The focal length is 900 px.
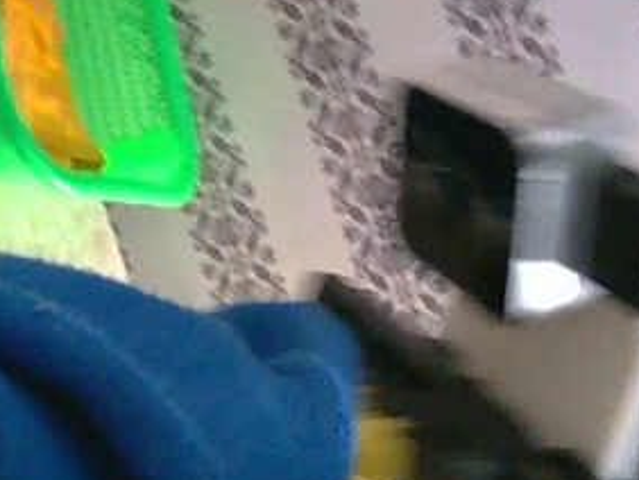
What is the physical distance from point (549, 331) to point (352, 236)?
57.3 cm

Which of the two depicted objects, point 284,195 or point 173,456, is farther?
point 284,195

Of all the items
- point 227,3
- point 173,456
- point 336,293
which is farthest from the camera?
point 227,3

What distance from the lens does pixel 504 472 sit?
174mm

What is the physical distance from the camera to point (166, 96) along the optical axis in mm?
678

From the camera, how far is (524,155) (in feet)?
0.53

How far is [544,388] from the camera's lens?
0.644 feet

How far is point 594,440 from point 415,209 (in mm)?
58

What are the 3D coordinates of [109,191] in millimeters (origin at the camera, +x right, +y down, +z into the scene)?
(-126, -29, 527)

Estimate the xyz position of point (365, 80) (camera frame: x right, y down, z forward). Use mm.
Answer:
(37, -131, 731)

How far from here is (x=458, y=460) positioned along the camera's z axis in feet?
0.55

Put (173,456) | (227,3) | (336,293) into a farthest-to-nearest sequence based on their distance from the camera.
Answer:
(227,3)
(336,293)
(173,456)

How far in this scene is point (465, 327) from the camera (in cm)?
21.0

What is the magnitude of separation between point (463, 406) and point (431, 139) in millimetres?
54

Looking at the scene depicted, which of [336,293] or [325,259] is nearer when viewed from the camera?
[336,293]

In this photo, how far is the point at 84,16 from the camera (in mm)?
679

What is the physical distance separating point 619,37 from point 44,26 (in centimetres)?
42.4

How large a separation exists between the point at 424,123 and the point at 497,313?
4.0 cm

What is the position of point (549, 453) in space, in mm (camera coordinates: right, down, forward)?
(45, 42, 190)

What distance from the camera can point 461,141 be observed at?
0.18m

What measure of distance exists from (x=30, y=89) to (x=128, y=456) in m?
0.56

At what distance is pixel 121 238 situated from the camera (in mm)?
803

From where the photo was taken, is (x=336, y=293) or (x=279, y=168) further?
(x=279, y=168)
